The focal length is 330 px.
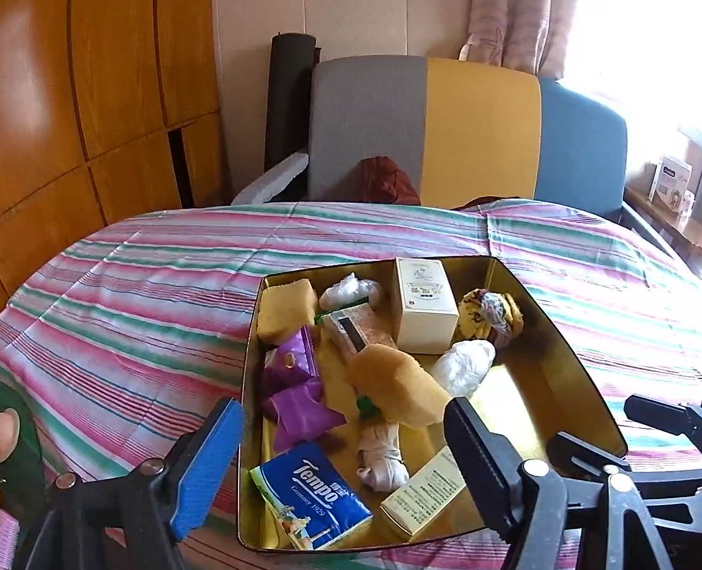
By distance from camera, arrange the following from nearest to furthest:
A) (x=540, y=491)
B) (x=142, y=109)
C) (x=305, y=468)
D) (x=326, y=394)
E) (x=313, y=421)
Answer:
1. (x=540, y=491)
2. (x=305, y=468)
3. (x=313, y=421)
4. (x=326, y=394)
5. (x=142, y=109)

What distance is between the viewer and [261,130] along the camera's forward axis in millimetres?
1267

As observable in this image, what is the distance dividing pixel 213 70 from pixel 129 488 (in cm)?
153.6

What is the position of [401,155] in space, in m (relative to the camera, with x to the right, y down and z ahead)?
(0.160, -0.413, 0.974)

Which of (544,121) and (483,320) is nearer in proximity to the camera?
(483,320)

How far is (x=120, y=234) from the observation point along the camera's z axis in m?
0.582

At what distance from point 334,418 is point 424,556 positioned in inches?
4.85

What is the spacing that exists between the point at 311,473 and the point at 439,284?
8.19 inches

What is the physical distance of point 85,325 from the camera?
1.149 feet

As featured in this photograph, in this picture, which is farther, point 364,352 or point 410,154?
point 410,154

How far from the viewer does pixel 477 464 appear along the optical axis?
0.260ft

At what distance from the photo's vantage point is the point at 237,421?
0.107 metres

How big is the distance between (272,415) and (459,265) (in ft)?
0.853

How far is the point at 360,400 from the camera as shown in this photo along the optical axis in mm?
250

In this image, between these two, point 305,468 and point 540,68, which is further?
point 540,68

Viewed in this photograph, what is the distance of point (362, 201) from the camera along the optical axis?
975mm

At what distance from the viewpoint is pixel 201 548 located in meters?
0.157

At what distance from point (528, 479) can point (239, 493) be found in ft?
0.526

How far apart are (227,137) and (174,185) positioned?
0.407 meters

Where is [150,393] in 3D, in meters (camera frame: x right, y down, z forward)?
(-0.201, 0.105, 0.272)

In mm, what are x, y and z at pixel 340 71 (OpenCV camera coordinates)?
(-31, -712, 922)

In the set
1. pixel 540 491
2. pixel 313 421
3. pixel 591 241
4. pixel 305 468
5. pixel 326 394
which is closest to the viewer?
pixel 540 491

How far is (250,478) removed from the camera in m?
0.182
